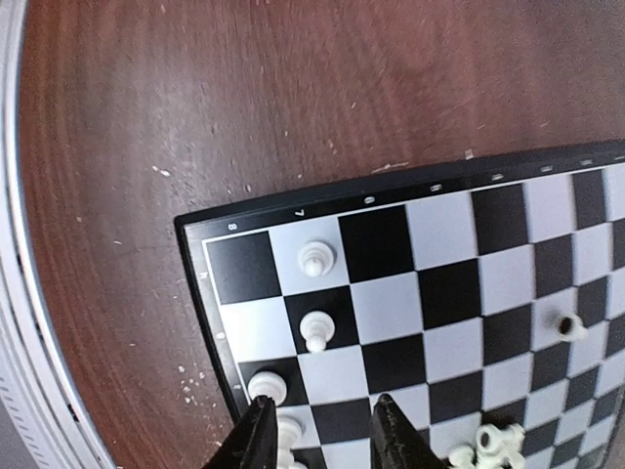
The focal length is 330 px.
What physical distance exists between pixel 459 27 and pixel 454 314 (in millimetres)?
154

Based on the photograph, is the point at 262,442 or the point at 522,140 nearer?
the point at 262,442

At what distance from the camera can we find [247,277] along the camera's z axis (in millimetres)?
152

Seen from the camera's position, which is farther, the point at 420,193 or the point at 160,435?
the point at 160,435

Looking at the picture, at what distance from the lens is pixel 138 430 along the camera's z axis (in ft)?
0.614

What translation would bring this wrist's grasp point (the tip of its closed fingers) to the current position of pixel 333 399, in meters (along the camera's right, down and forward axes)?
(0.007, 0.033, 0.066)

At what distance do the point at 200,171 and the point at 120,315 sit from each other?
0.103m

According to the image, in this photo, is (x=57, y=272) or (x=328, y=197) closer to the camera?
(x=328, y=197)

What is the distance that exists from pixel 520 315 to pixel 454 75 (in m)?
0.132

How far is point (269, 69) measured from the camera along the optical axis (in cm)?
15.6

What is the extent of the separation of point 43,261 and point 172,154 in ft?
0.420

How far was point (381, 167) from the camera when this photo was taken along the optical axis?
0.160 m

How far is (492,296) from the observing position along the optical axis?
0.149m

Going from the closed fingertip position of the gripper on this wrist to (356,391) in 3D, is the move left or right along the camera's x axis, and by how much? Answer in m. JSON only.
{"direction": "right", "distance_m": 0.019}

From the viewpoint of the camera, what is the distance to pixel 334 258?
15.0 centimetres

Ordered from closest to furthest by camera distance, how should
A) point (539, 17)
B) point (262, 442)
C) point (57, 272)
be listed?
point (262, 442) → point (539, 17) → point (57, 272)

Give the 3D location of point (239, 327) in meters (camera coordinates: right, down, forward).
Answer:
(-0.038, 0.047, 0.155)

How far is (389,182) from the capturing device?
0.477ft

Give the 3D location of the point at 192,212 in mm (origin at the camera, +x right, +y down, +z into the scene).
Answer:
(-59, -9, 150)

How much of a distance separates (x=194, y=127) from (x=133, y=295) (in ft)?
0.339

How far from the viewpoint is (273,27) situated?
15.3 cm

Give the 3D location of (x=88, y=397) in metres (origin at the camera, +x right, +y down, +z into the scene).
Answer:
(-0.172, 0.124, 0.186)

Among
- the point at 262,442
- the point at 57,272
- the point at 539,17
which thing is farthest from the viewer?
the point at 57,272

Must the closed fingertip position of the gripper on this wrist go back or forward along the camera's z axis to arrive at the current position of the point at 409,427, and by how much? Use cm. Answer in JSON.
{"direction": "back", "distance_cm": 2.2}

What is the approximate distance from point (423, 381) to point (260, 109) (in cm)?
16.3

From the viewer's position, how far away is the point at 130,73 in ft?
0.517

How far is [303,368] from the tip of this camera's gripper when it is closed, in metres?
0.067
